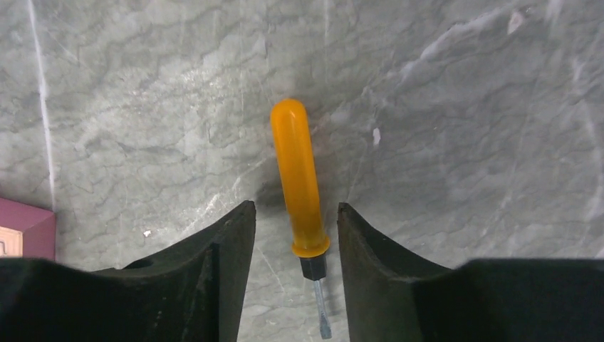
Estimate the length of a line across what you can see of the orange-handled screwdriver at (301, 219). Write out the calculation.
True size ≈ 1.4 cm
Edges: (290, 221), (321, 216)
Size in pixels = sqrt((321 - 290)^2 + (221 - 216)^2) = 31 px
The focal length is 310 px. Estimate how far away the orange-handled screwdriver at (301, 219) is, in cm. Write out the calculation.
Distance from the camera = focal length * true size / size in pixels = 310 * 1.4 / 31 = 14.0 cm
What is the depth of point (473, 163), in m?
0.15
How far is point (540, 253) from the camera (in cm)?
16.7
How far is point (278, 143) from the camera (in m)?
0.13
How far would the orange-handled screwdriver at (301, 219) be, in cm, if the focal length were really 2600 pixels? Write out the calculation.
Distance from the camera = focal length * true size / size in pixels = 2600 * 1.4 / 31 = 117.4 cm
